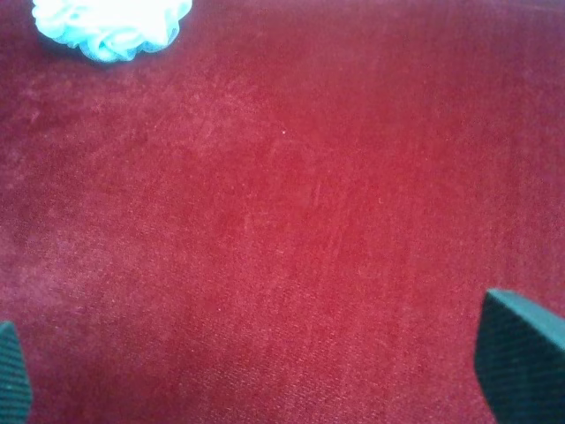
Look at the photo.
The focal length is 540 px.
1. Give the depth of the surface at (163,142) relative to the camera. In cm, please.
47.6 cm or so.
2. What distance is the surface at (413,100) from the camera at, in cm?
Looks like 50.2 cm.
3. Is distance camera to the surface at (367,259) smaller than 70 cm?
yes
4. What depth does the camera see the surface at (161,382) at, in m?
Somewhere near 0.363 m.
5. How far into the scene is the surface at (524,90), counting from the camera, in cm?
50.8 cm or so.
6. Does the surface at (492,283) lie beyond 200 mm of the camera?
yes
